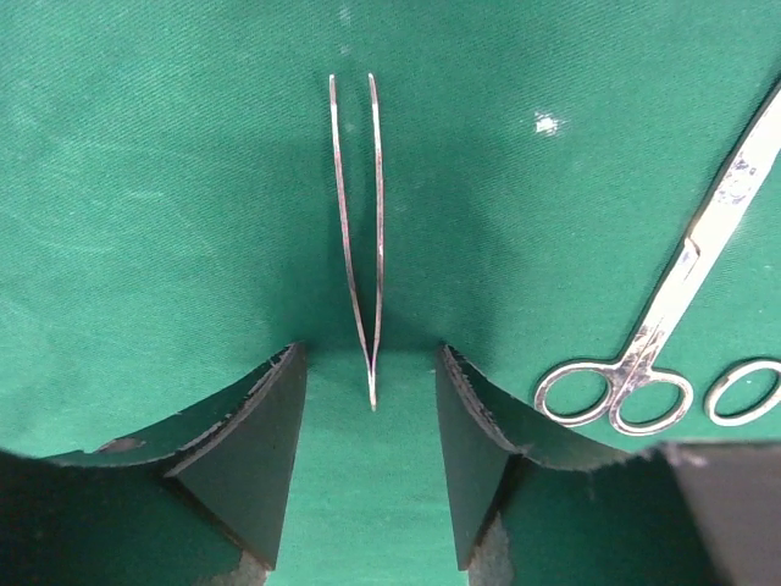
Q: How far should I advance the hand so its fingertips are level with the scissors seen at (745, 171)?
A: About 0.019 metres
Q: Operator question: is the scissors seen at (745, 171) to the gripper's left in this view? Write 1 for yes and 0 for no.
A: 0
